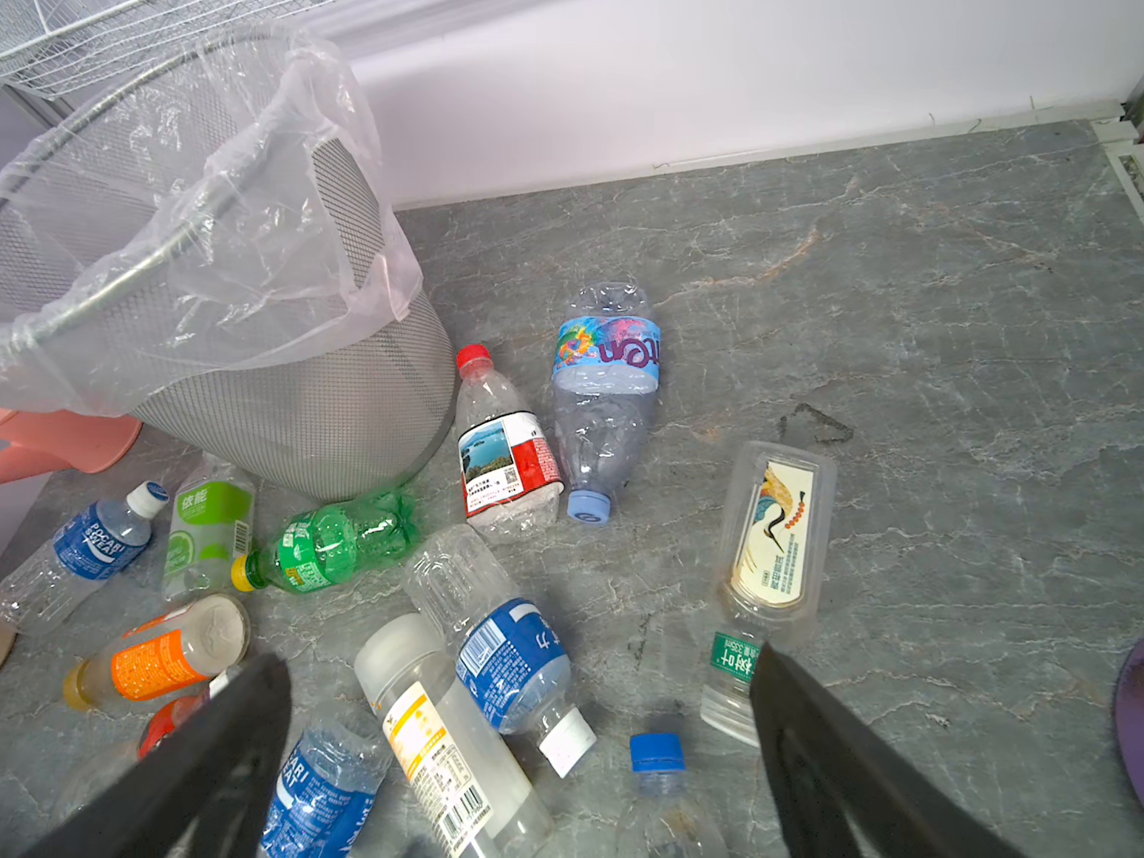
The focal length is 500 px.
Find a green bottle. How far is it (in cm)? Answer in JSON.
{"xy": [357, 535], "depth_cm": 40.8}
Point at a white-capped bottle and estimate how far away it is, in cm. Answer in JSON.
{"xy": [480, 804], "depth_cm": 28.2}
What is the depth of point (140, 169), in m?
0.40
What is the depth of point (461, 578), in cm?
35.6
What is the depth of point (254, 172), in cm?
23.9
